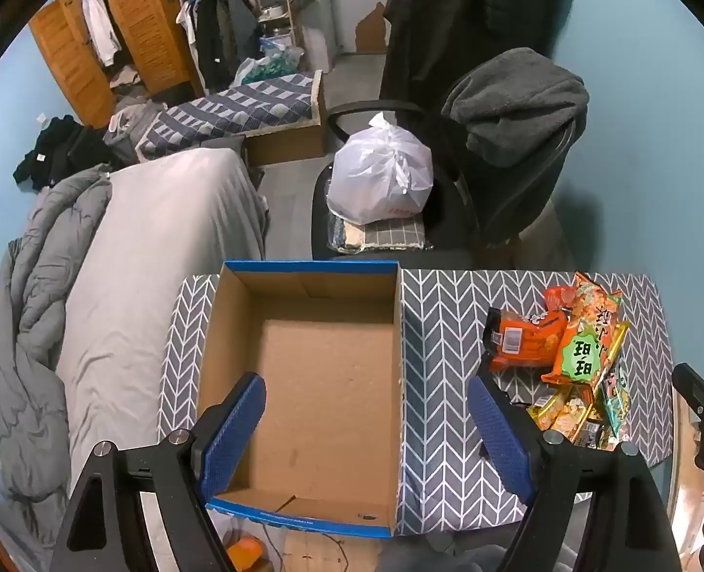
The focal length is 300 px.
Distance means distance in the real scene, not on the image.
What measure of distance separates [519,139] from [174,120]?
183.7cm

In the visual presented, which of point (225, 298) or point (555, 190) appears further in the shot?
point (555, 190)

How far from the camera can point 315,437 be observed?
357mm

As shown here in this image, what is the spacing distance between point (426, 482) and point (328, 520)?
143 millimetres

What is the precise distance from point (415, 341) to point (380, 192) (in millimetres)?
365

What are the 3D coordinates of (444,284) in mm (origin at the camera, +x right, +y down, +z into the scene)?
(138, -3, 436)

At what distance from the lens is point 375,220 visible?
0.71 m

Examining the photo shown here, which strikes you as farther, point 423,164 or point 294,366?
point 423,164

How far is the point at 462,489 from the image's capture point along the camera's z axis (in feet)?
1.01

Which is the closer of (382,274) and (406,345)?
(382,274)

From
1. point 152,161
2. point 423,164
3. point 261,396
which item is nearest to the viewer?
point 261,396

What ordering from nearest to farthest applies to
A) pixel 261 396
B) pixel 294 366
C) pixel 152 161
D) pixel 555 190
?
1. pixel 261 396
2. pixel 294 366
3. pixel 555 190
4. pixel 152 161

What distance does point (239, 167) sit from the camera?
1.10 meters

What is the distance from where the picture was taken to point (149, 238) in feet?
2.82

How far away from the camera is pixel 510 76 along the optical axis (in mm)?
411

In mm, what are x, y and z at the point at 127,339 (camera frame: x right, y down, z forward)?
(-690, 155, 716)

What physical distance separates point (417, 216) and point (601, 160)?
0.55 meters

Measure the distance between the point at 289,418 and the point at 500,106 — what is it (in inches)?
23.99

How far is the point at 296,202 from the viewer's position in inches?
56.48

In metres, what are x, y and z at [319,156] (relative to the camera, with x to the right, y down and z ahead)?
(-0.185, -0.721, 1.562)

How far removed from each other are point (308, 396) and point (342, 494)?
0.14m

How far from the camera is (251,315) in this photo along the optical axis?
43.1 centimetres

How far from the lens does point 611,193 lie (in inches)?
20.33
